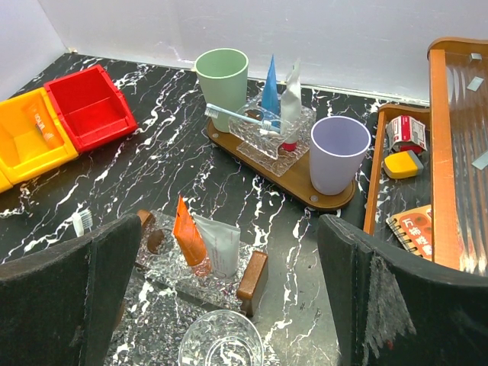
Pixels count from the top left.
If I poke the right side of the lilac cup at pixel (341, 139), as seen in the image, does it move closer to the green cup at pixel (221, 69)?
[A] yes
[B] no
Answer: [A] yes
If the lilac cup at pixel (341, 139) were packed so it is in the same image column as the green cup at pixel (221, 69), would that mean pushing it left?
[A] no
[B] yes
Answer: [B] yes
